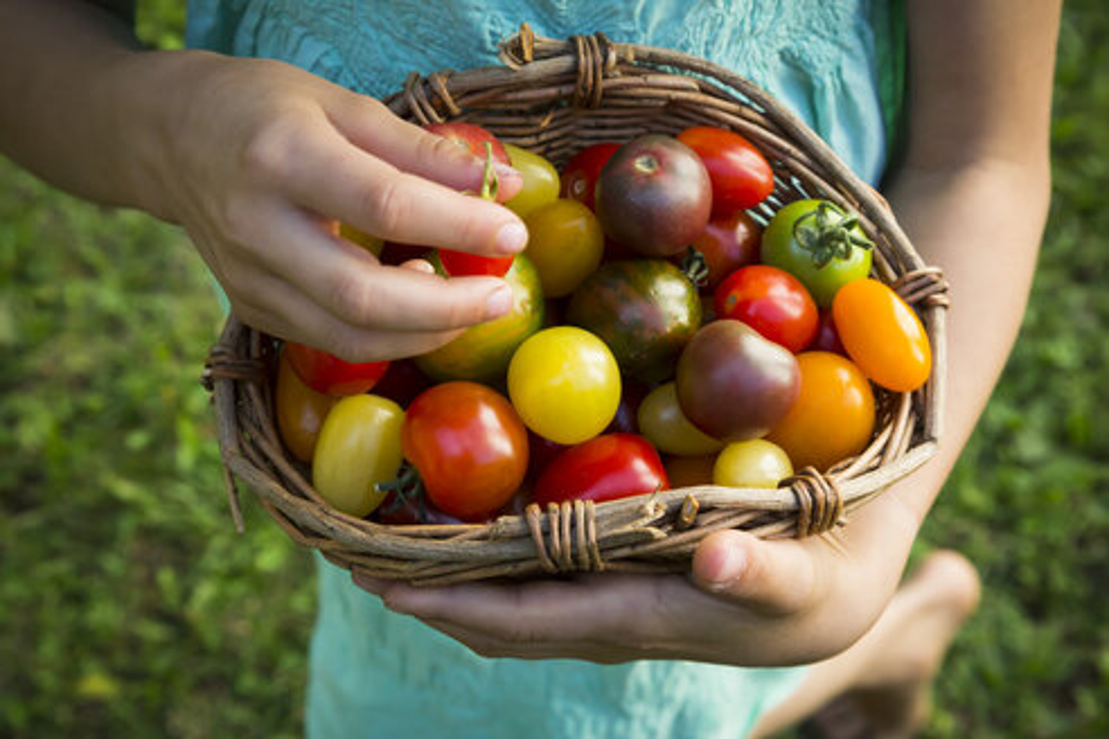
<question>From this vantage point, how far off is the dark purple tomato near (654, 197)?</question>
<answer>Around 46.9 cm</answer>
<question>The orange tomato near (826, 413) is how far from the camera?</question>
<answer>Around 45.8 cm</answer>
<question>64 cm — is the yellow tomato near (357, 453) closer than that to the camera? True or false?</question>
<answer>True</answer>
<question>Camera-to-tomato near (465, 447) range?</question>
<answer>Around 43.3 cm</answer>
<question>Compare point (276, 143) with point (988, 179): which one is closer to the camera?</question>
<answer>Point (276, 143)</answer>
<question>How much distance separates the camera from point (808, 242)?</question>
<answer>Around 48.7 cm</answer>
